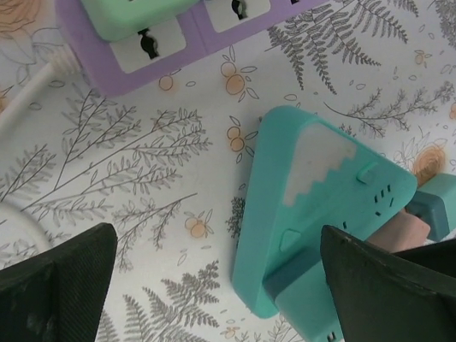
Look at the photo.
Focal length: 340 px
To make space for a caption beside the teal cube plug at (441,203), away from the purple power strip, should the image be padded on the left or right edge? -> Right.
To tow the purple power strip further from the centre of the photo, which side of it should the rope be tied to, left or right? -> Left.
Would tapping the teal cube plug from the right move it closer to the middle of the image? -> Yes.
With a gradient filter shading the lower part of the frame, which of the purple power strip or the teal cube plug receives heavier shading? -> The teal cube plug.
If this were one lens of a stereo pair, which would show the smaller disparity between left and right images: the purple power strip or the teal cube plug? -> The teal cube plug.
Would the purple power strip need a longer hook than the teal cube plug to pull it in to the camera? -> No.
